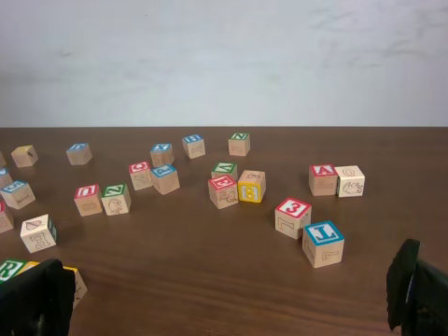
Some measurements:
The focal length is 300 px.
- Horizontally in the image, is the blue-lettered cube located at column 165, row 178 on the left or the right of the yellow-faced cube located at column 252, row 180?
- Left
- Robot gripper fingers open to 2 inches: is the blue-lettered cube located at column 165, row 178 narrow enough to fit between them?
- Yes
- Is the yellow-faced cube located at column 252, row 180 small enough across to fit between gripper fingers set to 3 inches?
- Yes
